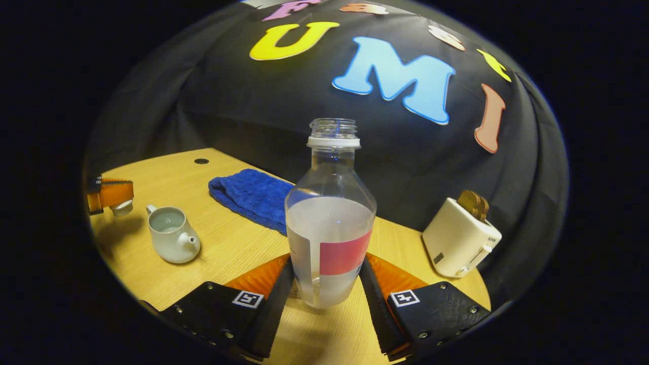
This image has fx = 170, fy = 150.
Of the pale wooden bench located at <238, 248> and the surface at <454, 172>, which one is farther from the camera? the surface at <454, 172>
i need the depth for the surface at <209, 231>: around 21.8cm
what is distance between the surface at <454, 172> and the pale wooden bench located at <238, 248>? around 58.2cm
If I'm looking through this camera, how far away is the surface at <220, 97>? around 47.7cm
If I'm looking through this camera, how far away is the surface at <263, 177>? around 43.0cm
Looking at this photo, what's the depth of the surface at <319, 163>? around 8.3cm
